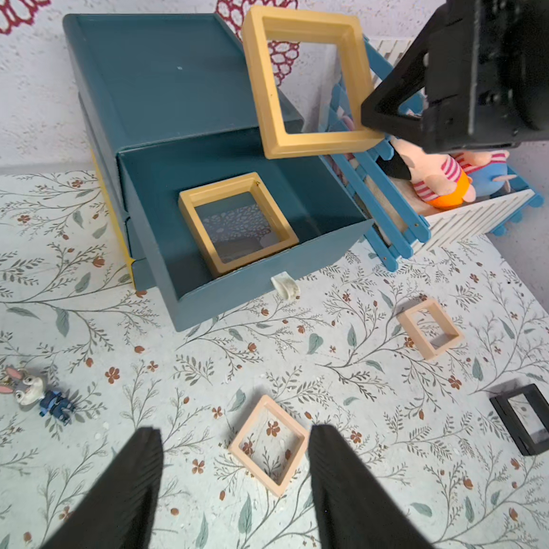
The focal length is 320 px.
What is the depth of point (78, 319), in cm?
39.3
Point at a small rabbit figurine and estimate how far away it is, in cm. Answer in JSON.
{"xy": [27, 386], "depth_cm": 32.4}
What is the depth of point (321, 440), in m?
0.08
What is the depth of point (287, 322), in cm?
45.1
